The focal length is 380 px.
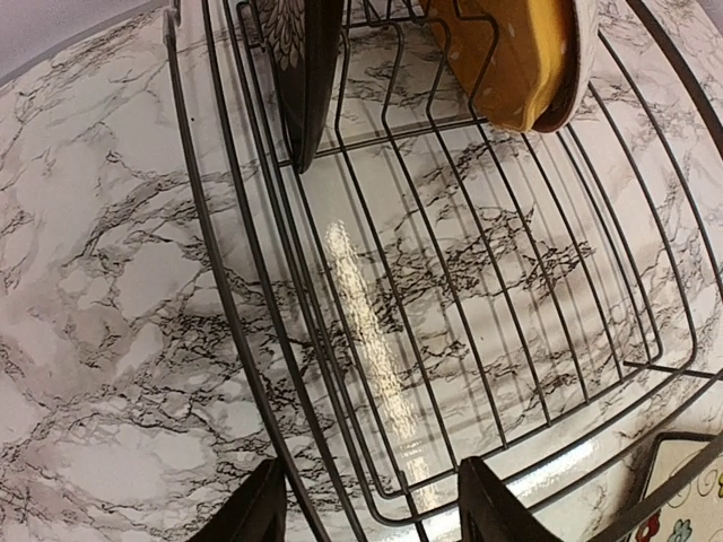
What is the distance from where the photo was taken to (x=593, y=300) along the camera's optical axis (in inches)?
9.15

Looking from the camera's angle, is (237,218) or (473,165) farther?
(473,165)

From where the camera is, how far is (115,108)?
21.9 cm

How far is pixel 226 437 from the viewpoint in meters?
0.193

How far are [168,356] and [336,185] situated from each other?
0.142 metres

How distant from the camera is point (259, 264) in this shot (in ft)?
0.696

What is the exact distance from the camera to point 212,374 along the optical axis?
0.199m

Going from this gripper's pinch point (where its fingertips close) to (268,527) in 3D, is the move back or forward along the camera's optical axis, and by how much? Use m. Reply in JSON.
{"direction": "back", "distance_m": 0.017}

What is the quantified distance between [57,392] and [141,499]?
8.8 cm

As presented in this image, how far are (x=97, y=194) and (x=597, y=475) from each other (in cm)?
39.3

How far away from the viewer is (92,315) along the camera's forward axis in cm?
19.5

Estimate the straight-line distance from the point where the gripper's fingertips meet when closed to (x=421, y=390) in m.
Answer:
0.121

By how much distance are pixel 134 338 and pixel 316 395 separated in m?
0.114

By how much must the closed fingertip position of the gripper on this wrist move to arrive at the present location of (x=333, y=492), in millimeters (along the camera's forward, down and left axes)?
(101, 69, 21)

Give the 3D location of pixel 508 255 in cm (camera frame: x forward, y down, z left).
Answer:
(23.0, -1.5, -8.9)

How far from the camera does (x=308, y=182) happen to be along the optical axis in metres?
0.224

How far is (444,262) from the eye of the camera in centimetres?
22.5

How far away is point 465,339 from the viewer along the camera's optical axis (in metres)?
0.218

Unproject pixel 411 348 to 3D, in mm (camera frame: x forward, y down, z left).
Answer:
(213, 39, -25)

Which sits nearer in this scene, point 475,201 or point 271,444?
point 271,444

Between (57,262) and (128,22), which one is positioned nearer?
(57,262)

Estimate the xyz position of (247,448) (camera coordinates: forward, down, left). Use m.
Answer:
(0.193, 0.095, 0.068)

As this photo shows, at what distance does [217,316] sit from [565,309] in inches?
8.53

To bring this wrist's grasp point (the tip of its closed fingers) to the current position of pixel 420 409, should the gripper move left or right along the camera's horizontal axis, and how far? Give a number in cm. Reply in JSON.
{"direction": "right", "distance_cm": 2.9}

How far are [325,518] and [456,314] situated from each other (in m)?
0.144
